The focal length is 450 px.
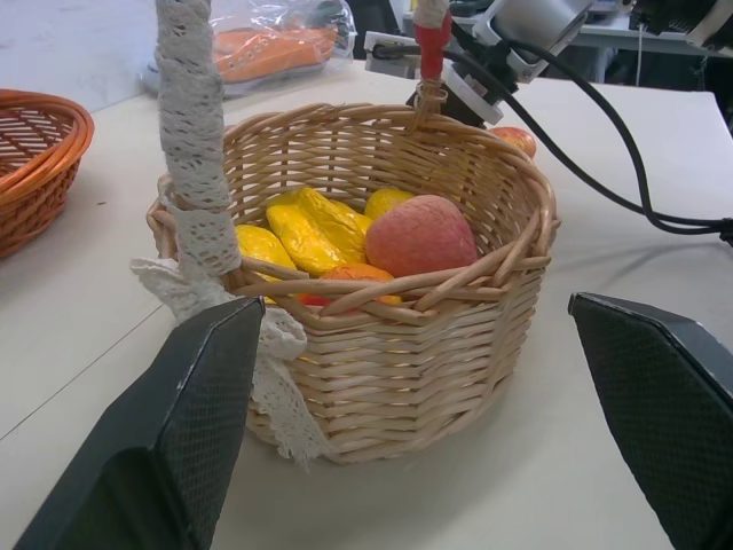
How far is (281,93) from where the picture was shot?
703mm

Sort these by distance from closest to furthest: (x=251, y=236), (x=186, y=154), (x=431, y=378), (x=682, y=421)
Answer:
(x=682, y=421)
(x=186, y=154)
(x=431, y=378)
(x=251, y=236)

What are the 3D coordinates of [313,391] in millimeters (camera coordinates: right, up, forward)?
(-20, -44, 177)

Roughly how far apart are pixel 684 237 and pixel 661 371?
1.213 ft

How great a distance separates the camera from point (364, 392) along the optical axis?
179 mm

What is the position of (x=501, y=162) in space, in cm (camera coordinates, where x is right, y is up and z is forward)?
(8.0, 6.8, 26.2)

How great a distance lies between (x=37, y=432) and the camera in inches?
9.06

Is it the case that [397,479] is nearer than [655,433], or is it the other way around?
[655,433]

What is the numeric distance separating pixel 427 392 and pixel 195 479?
137mm

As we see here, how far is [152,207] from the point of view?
0.658 feet

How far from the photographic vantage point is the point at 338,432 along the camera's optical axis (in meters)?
0.196

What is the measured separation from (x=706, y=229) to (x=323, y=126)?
1.013 ft

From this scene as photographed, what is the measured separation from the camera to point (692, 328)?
0.071m

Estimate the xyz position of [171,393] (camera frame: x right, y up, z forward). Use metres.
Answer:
(-0.026, -0.016, 0.061)

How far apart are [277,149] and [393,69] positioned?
0.332 feet

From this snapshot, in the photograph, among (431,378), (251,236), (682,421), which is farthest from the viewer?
(251,236)

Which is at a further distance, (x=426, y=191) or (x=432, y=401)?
(x=426, y=191)

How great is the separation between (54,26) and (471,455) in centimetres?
71.5

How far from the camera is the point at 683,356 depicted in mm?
66

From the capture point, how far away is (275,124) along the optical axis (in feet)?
0.980

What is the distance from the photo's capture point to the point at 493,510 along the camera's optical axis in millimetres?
195

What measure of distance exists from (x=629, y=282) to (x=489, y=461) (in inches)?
7.49

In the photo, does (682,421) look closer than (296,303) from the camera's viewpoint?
Yes
